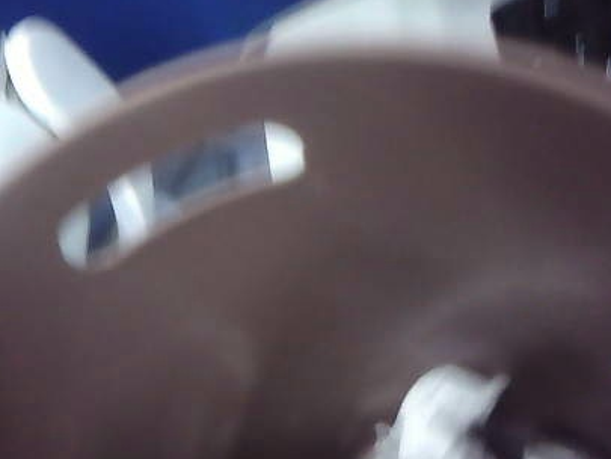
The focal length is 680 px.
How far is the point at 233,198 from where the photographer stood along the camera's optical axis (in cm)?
15.8

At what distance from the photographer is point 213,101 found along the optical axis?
124 mm

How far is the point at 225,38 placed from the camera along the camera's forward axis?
20.20 inches

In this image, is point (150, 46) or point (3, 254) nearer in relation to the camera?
point (3, 254)

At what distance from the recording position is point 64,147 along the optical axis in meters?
0.126

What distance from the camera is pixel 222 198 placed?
0.518 ft

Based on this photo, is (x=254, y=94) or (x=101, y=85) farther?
(x=101, y=85)

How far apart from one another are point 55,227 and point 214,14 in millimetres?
386

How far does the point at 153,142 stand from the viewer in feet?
0.429

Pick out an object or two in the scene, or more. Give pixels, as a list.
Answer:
- pink trash can (255, 326)

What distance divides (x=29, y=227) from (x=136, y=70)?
42.0 centimetres

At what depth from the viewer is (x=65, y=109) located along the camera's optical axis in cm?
29.9

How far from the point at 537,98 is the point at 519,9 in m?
0.293

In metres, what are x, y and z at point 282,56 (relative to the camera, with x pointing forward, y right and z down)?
(0.117, -0.004, -0.029)

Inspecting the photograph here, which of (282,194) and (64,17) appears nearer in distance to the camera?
(282,194)

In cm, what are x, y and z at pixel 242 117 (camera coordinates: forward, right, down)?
(12.9, -1.2, -2.1)

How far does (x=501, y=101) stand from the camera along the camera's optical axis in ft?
0.369
